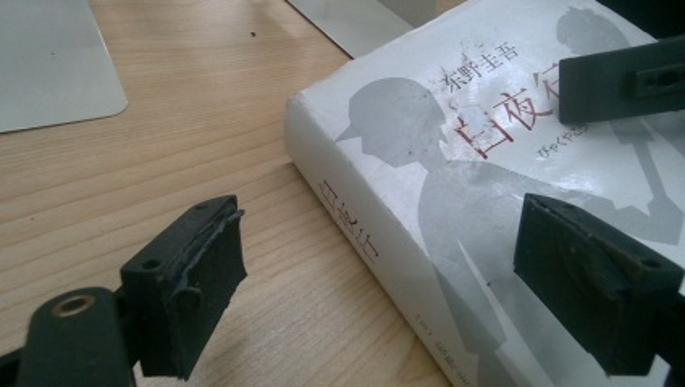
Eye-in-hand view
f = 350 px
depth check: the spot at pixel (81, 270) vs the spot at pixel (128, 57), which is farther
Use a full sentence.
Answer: Between the spot at pixel (81, 270) and the spot at pixel (128, 57), the more distant from the lens is the spot at pixel (128, 57).
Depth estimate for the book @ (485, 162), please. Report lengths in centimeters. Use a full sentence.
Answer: From the look of it, the book @ (485, 162) is 13.1 centimeters from the camera.
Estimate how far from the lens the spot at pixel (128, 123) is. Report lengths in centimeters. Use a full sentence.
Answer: The spot at pixel (128, 123) is at a depth of 16.8 centimeters.
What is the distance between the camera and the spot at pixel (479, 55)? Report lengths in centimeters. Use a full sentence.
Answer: The spot at pixel (479, 55) has a depth from the camera of 15.1 centimeters.
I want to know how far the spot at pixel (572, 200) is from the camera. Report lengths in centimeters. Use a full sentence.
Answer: The spot at pixel (572, 200) appears at a camera distance of 11.2 centimeters.
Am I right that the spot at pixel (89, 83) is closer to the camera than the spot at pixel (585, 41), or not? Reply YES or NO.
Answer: NO
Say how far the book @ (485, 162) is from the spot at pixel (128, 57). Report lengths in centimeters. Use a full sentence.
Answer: The distance of the book @ (485, 162) from the spot at pixel (128, 57) is about 20.0 centimeters.
